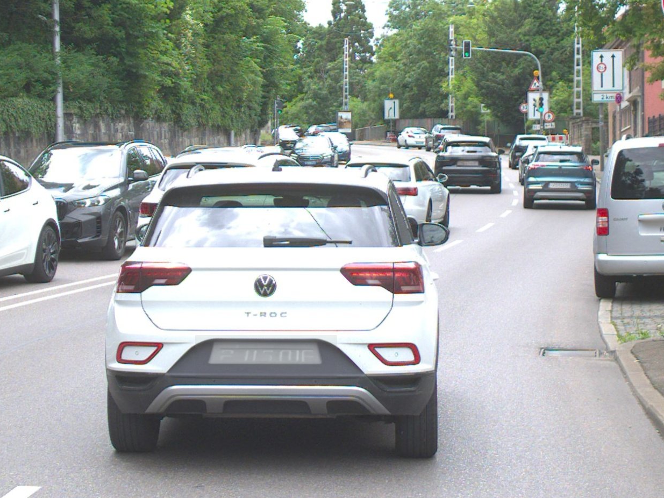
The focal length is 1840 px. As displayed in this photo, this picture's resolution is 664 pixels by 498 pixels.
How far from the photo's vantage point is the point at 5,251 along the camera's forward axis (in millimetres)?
20881

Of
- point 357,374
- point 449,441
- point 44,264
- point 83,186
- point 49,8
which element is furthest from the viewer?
point 49,8

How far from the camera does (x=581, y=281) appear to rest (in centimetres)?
2388

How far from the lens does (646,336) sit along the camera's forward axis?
1748 cm

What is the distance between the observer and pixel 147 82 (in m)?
51.1

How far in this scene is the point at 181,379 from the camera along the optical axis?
28.7ft

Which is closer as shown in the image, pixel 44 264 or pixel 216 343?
pixel 216 343

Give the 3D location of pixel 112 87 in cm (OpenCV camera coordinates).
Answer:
(-573, -418, 4775)

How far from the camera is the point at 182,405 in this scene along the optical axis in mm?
8780

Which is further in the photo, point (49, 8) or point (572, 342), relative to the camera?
point (49, 8)

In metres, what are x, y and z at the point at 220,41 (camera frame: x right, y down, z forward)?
(-3.98, -7.32, 65.31)

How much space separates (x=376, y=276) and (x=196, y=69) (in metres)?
48.8

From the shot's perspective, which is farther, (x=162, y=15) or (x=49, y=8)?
(x=162, y=15)

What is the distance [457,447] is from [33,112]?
31.9 m

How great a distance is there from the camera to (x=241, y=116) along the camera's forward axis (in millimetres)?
70171

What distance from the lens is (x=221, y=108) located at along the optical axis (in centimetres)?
6517

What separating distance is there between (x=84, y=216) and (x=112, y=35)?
23551mm

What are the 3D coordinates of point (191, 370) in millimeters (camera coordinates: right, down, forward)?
(-667, 572, 8737)

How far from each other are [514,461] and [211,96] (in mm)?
53441

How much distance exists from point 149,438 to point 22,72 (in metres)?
32.1

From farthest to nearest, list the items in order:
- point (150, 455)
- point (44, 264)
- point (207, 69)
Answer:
point (207, 69)
point (44, 264)
point (150, 455)

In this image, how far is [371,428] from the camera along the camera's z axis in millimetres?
8788

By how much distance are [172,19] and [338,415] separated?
145 ft
